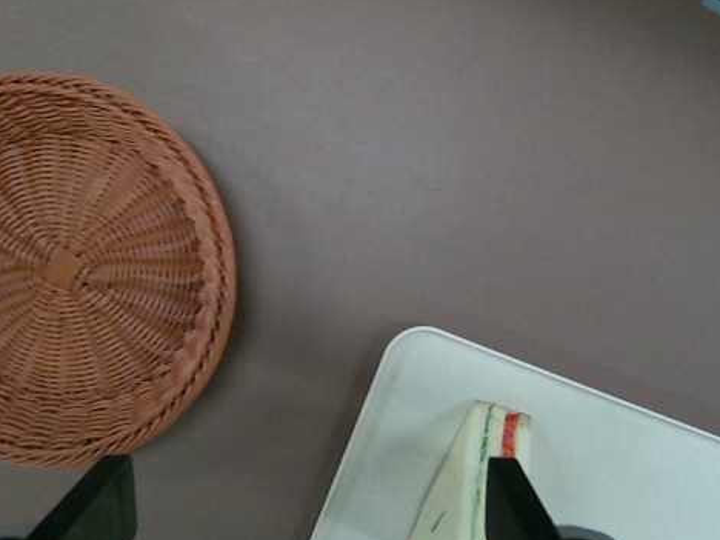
Q1. Find a sandwich and give the pixel. Don't guess: give 'unknown' if it isn't shown.
A1. x=463, y=503

Q2. What depth would a depth sensor at the camera report for the spot at x=283, y=434, in metres?
A2. Roughly 0.499 m from the viewpoint.

Q3. Quick one: depth of the basket at pixel x=45, y=266, in metres? Don't guess: give 'unknown' if it isn't shown.
A3. I'd estimate 0.477 m.

Q4. distance from camera to the spot at x=500, y=86, in metres?
A4. Roughly 0.478 m from the viewpoint.

